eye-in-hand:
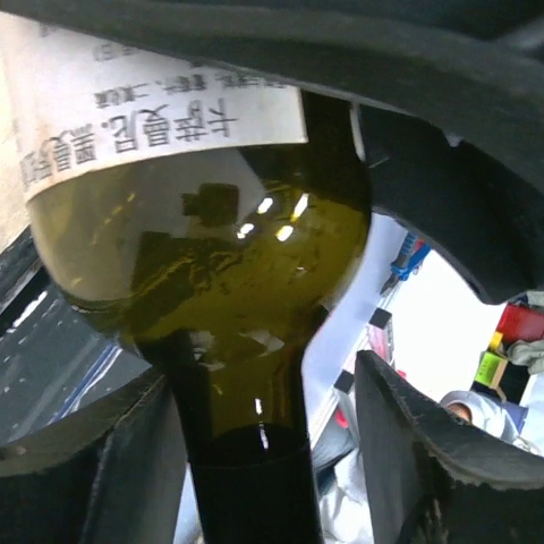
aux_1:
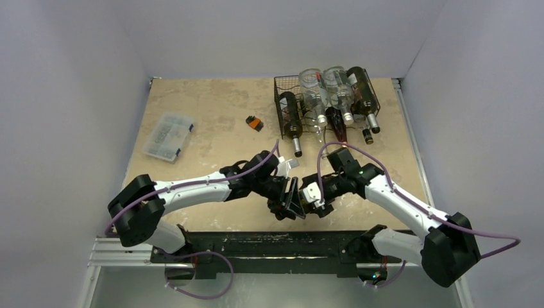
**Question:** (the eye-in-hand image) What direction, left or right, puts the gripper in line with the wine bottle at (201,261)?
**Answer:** The side of the gripper that the wine bottle at (201,261) is on is the left.

